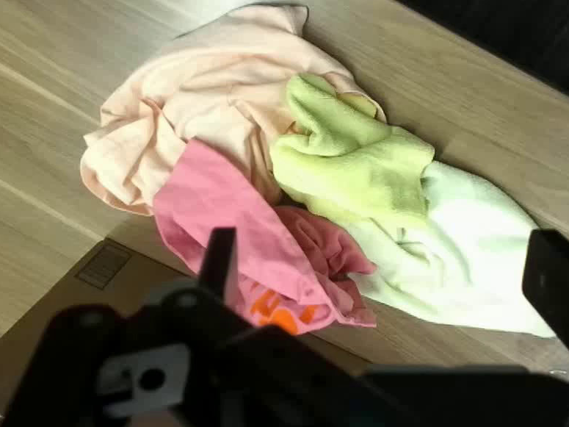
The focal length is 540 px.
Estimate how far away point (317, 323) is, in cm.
55.6
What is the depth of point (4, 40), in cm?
62.8
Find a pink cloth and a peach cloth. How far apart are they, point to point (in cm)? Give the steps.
Pink cloth: at (299, 255), depth ≈ 51.7 cm
Peach cloth: at (205, 91), depth ≈ 52.7 cm
Offset in the image plane ≈ 18.3 cm
Depth offset = 52.7 − 51.7 = 1.0 cm
Distance = √(offset in the image plane² + depth offset²) = √(18.3² + 1.0²) = 18.3 cm
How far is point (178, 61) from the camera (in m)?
0.548
